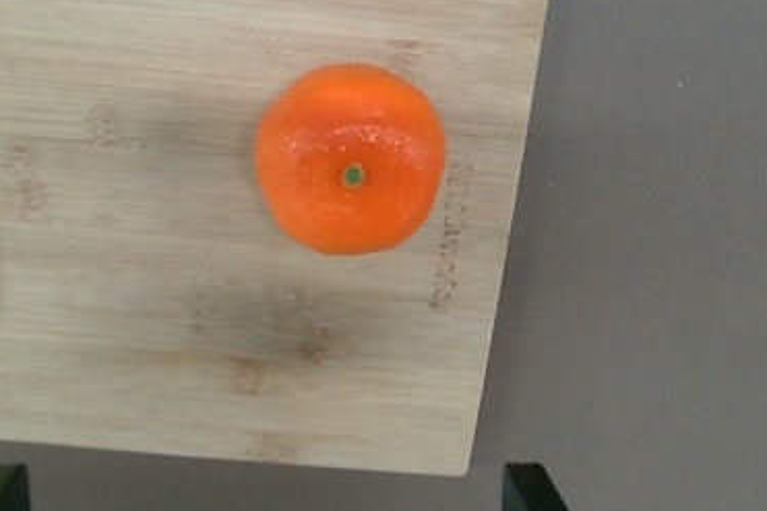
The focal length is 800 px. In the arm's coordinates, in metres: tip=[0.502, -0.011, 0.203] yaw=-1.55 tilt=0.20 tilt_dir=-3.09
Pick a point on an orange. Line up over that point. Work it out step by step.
Orange: at (350, 139)
Going straight down, the gripper lands at: (288, 234)
Offset right in the image ≈ 0.023 m
Offset up in the image ≈ 0.038 m
Image right, in the arm's axes = (cos(yaw), sin(yaw)) = (cos(-1.55), sin(-1.55)) = (0.021, -1.000)
Image up, in the arm's axes = (-sin(yaw), cos(yaw)) = (1.000, 0.021)
Move = offset right * image right + offset up * image up = 0.023 * (0.021, -1.000) + 0.038 * (1.000, 0.021) = (0.038, -0.022) m
New position = tip + move = (0.502, -0.011) + (0.038, -0.022) = (0.540, -0.033) m
Distance to move = sqrt(0.038^2 + (-0.022)^2) = 0.044 m
Lined up already (within 0.02 m)? 0.044 >= 0.02, so no
